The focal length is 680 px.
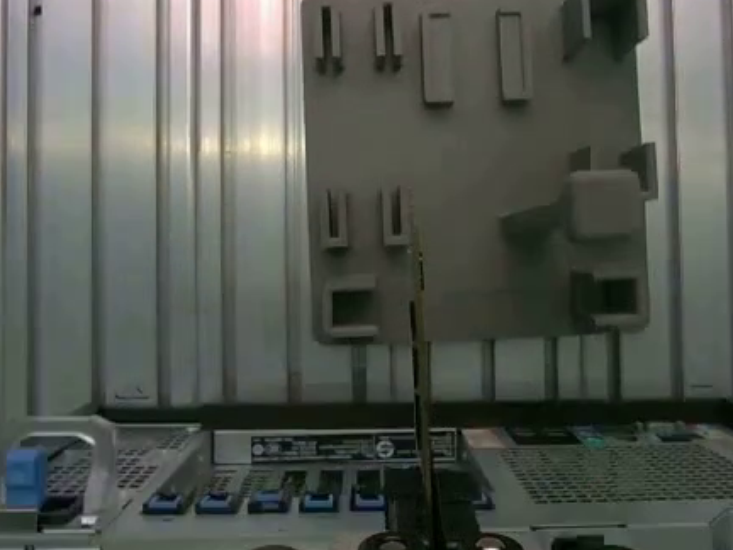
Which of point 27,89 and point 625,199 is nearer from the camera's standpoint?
point 625,199

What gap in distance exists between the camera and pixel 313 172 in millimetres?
407

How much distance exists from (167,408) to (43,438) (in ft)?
0.43

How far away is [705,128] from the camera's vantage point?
0.41 metres

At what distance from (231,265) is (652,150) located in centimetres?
25.5

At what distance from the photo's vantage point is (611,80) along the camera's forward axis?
406 mm

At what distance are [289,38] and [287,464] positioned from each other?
10.11 inches

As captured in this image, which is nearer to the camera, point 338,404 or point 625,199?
point 625,199

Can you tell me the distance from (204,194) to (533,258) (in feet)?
0.67

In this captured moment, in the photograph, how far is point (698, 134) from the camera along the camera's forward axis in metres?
0.41

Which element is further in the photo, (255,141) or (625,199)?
(255,141)

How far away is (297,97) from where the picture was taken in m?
0.41

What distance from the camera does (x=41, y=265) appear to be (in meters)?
0.41

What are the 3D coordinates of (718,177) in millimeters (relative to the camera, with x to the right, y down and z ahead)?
(222, -62, 414)

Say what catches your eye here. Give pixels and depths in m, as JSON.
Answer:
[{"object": "table", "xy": [150, 165], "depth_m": 0.413}, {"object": "grey tray", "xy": [474, 165], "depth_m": 0.406}, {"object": "computer case", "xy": [608, 477], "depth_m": 0.304}]

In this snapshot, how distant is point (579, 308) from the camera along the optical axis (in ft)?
1.31

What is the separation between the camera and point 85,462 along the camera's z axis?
30.0 centimetres

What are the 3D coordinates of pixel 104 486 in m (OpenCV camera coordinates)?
(-0.104, 0.084, 0.273)
